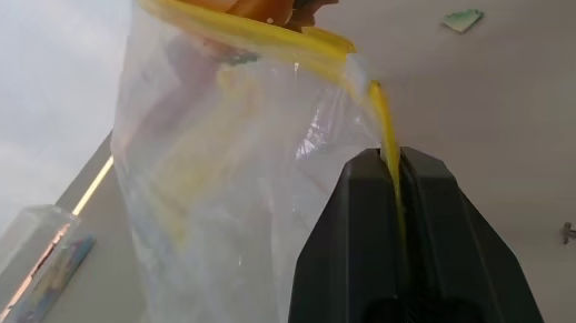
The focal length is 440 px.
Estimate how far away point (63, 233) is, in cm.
41.7
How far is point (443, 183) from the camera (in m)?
0.077
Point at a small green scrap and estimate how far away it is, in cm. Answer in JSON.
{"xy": [460, 21], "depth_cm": 25.0}
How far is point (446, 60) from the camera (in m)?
0.236
